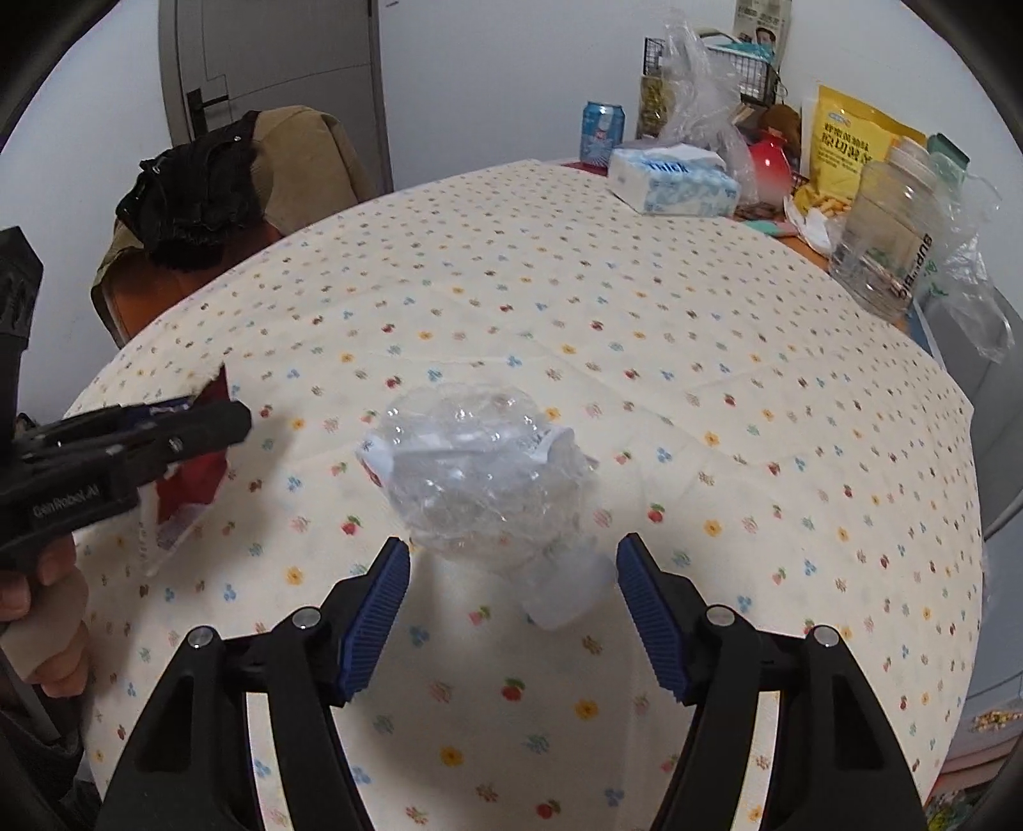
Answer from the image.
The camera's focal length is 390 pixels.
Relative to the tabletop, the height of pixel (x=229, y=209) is 1 inch.
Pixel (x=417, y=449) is 2 inches above the tabletop.
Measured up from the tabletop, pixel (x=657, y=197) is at 1 inch.
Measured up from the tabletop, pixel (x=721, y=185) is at 2 inches.
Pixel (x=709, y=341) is 0 inches above the tabletop.
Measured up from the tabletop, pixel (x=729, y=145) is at 4 inches.
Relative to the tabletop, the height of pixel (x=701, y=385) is 0 inches.
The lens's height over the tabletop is 5 inches.
